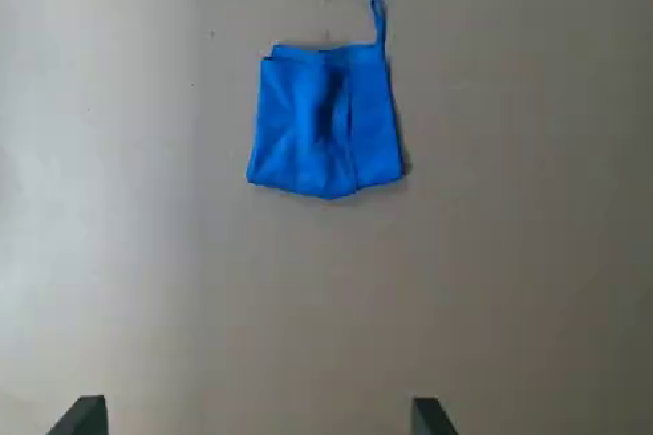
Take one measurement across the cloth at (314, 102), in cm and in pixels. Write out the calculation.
Actual span: about 13.8 cm
Edges: (258, 109), (390, 94)
Span in the image = sqrt((390 - 258)^2 + (109 - 94)^2) = 133 px
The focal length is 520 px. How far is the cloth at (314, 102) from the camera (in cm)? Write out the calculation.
Depth = focal length * actual span / span in the image = 520 * 13.8 / 133 = 54.0 cm
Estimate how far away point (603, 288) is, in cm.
58.9
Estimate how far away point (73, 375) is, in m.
0.619
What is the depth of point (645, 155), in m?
0.552
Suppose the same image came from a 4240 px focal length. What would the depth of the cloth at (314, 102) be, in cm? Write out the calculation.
Depth = focal length * actual span / span in the image = 4240 * 13.8 / 133 = 439.9 cm
